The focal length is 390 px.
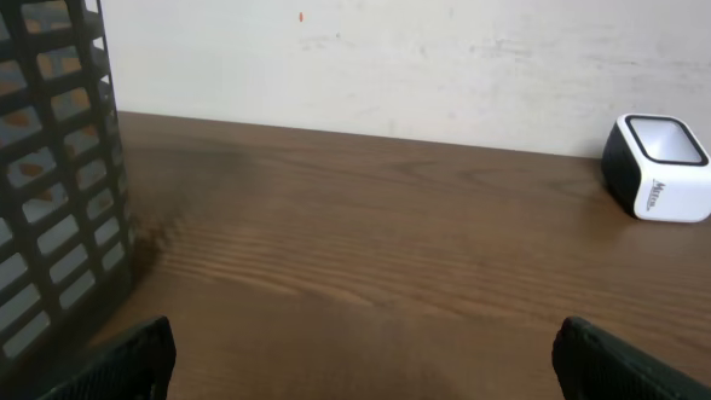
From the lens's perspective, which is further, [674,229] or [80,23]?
[674,229]

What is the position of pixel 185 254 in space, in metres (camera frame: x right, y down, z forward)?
(-0.157, 0.050, 0.366)

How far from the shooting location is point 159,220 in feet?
1.345

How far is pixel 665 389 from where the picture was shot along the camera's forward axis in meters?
0.060

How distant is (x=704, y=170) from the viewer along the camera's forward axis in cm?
41.1

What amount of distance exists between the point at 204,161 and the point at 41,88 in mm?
326

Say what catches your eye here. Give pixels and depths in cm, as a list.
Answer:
- scanner (663,168): 41.2 cm
- basket (40,162): 20.8 cm

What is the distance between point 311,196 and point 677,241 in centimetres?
40.1

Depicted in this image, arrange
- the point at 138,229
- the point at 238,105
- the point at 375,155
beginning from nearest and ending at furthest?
1. the point at 138,229
2. the point at 375,155
3. the point at 238,105

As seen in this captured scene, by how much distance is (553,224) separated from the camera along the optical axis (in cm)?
42.6

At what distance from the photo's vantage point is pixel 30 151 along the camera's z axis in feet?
0.661

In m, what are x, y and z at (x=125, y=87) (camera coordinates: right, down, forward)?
(-0.378, -0.185, 0.646)

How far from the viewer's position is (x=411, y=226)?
41.6 cm

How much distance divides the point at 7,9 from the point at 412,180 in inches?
15.65

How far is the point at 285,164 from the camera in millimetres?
526

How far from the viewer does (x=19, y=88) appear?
192 mm

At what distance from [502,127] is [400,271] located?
1.078 feet

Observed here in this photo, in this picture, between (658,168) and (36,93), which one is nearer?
(36,93)
